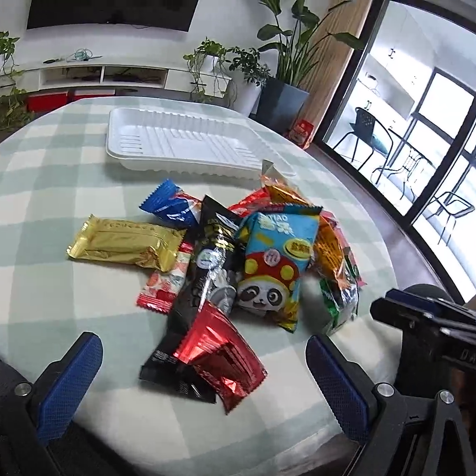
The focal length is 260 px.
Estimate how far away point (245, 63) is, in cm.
170.8
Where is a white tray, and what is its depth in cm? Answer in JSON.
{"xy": [146, 140], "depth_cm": 36.7}
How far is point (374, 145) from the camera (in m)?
2.235
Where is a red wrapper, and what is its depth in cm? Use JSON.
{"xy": [212, 346], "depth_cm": 13.9}
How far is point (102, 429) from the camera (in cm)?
12.2
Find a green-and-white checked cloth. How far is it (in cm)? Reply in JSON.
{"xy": [5, 288], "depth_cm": 15.9}
